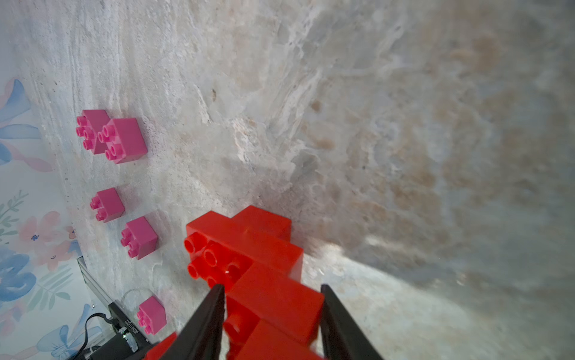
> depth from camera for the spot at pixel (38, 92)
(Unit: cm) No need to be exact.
It's about 34 cm away.
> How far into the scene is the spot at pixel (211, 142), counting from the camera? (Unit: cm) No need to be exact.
That's 14 cm.
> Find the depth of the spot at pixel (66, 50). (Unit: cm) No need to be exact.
Approximately 23 cm.
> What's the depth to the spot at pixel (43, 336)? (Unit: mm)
Its depth is about 522 mm.
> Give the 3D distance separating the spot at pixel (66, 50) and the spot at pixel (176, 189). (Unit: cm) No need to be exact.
Best guess: 22 cm.
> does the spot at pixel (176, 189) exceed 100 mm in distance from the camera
Yes
